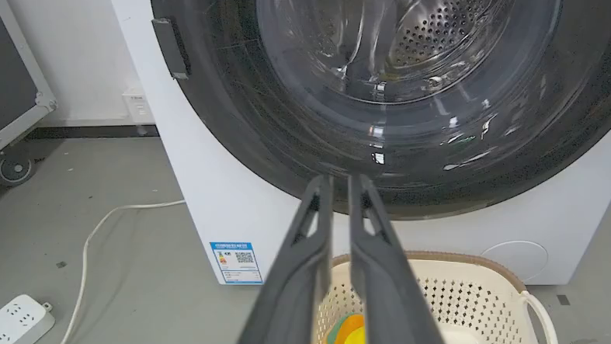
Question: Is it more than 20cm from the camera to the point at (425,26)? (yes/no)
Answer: Yes

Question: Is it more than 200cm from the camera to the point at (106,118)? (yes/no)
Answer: No

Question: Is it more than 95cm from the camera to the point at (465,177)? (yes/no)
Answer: No

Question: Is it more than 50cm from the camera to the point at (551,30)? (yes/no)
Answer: No

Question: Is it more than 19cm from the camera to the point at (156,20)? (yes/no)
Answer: Yes

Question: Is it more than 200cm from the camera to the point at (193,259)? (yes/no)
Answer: No

